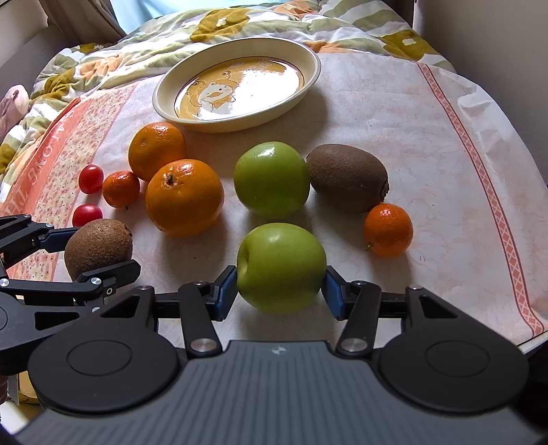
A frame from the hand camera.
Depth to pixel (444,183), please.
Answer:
around 20.3 cm
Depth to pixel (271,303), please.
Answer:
around 11.8 cm
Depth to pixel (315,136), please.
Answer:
around 24.3 cm
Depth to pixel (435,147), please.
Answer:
around 22.5 cm
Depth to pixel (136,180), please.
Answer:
around 21.7 cm
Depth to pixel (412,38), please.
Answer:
around 65.6 cm
